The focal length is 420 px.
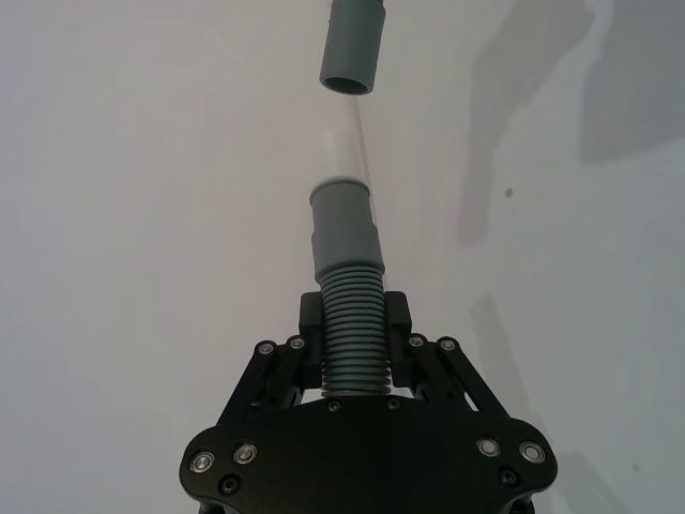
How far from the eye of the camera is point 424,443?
0.095m

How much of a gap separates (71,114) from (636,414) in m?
0.501

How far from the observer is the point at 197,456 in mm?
94

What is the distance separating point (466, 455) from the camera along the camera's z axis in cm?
9.2

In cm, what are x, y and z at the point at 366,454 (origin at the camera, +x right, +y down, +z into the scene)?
(0.6, 4.3, 9.2)

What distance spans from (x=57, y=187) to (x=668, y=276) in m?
0.471

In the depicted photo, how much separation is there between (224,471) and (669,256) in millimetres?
179

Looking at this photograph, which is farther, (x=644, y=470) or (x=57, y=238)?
(x=57, y=238)

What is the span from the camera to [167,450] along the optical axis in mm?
326

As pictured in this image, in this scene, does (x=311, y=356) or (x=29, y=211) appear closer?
(x=311, y=356)

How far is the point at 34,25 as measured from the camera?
0.433 meters

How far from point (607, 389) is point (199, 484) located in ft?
0.552

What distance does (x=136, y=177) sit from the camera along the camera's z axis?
1.263 feet

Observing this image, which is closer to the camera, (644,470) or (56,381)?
(644,470)

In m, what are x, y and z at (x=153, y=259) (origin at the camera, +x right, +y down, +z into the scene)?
(-0.164, 0.001, 0.367)

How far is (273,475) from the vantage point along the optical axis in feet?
0.288

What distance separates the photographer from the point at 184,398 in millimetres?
337
